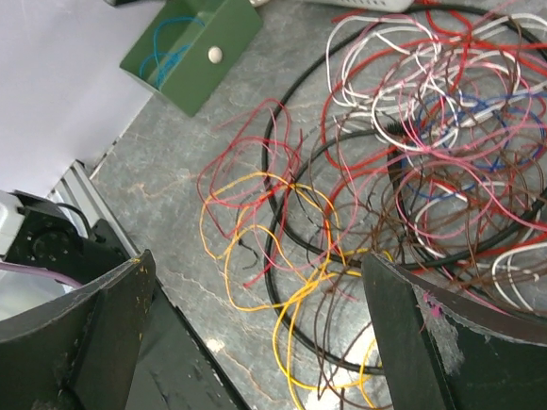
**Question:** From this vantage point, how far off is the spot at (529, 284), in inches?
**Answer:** It's 10.1 in away.

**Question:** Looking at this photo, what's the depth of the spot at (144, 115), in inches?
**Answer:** It's about 25.0 in away.

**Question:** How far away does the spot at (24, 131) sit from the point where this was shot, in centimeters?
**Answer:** It's 62.9 cm away.

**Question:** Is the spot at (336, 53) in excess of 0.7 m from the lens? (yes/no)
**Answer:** no

